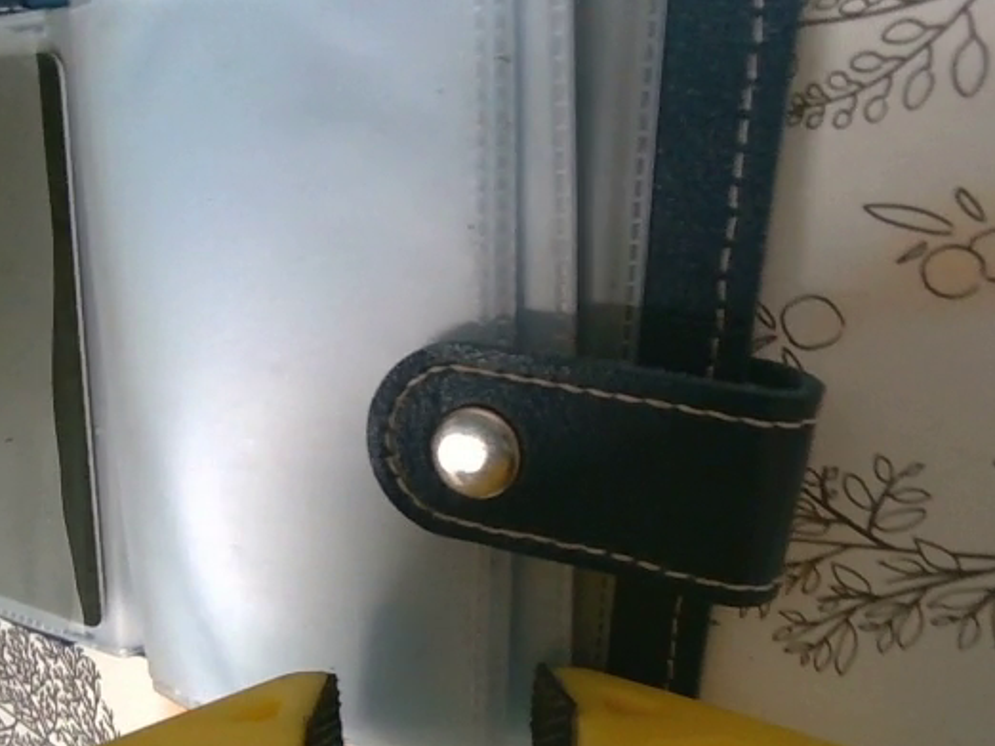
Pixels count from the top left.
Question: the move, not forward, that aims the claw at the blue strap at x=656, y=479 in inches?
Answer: Jog 0.8 inches to the right and 1.4 inches up.

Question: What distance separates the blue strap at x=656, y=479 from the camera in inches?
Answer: Close to 2.8 inches.

